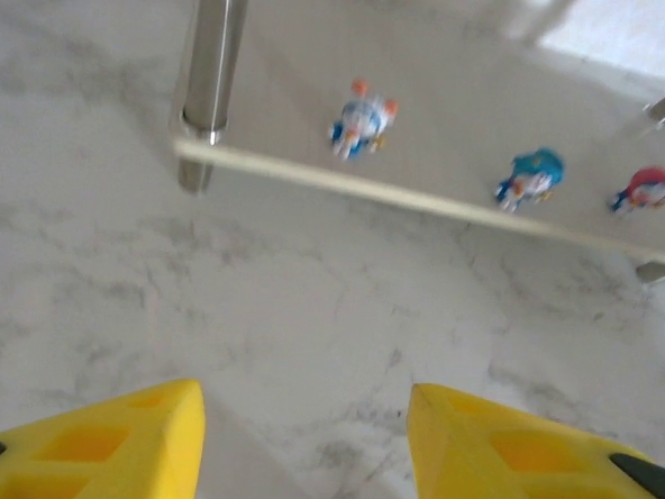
[request] Horizontally in the photo, is the path from the whitish-blue figurine at 538,171 to the silver leg at 219,17 to the right or to the left?
[reply] Left
[request] Would the fingertips stop short of being level with the silver leg at 219,17 if the gripper moved 8 cm the way it points? Reply YES or NO.
[reply] YES
[request] Compared to the whitish-blue figurine at 538,171, is the silver leg at 219,17 down or up on screen?
[reply] Up
